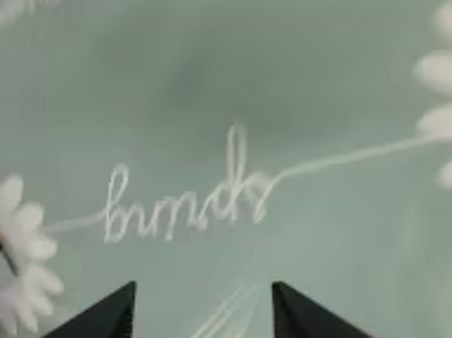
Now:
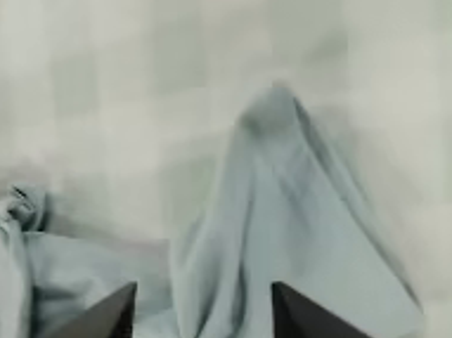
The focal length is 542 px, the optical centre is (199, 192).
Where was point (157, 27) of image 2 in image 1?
out of view
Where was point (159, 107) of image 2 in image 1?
out of view
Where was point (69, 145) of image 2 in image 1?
out of view
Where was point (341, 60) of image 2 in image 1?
out of view
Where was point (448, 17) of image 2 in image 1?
out of view
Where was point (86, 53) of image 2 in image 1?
out of view
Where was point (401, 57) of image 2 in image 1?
out of view
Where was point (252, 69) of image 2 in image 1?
out of view
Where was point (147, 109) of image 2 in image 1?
out of view
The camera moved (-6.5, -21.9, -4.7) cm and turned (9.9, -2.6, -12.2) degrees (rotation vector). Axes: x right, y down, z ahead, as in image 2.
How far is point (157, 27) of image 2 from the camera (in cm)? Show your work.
Same point in image 1: out of view, so can't triangulate
Estimated depth ≈ 33.4 cm
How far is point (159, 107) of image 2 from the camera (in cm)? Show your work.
Same point in image 1: out of view, so can't triangulate
Estimated depth ≈ 33.6 cm
